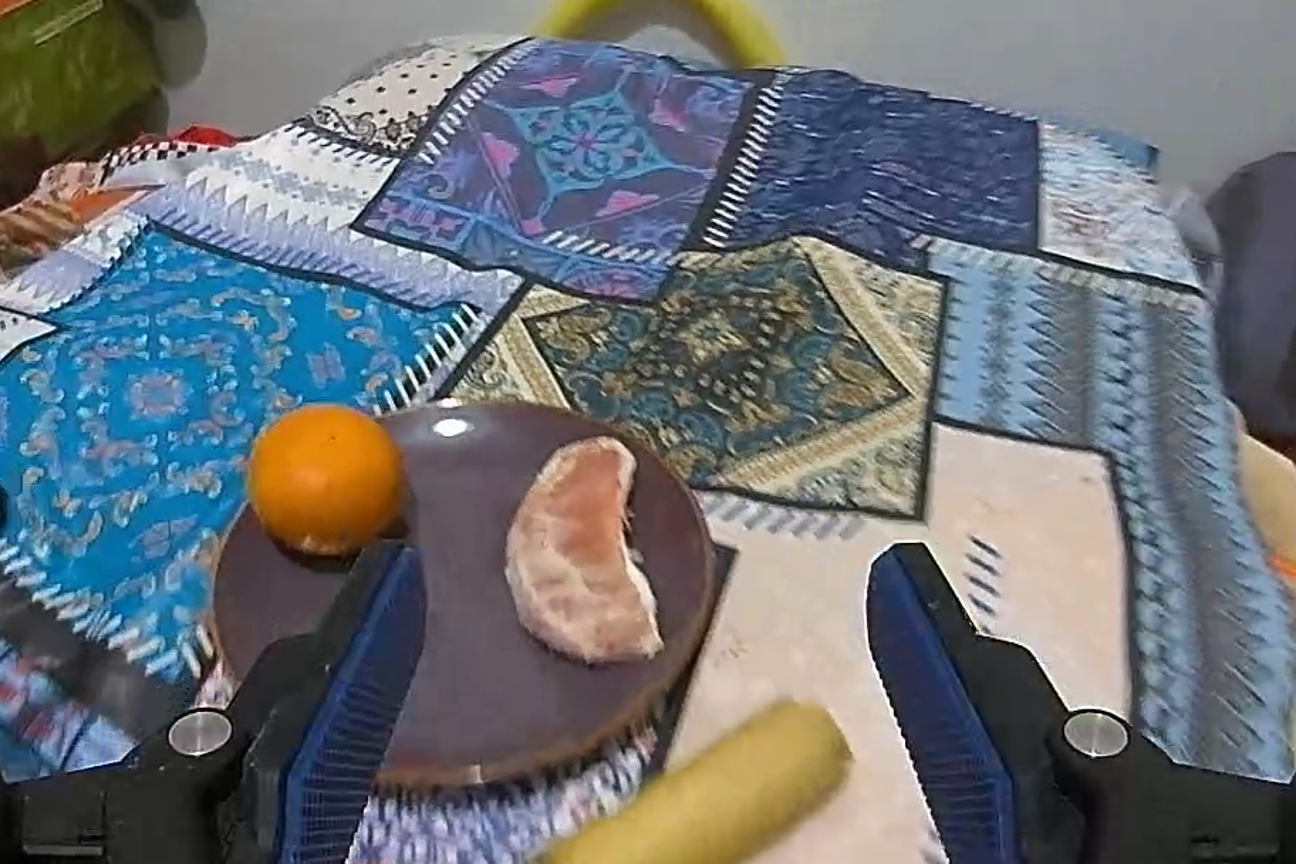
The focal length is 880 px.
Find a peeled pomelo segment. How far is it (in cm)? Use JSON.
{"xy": [576, 583], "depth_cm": 30.2}
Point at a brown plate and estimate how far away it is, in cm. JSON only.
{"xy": [496, 705], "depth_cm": 27.9}
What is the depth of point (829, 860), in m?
0.24
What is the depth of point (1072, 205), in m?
0.50
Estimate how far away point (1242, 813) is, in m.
0.06
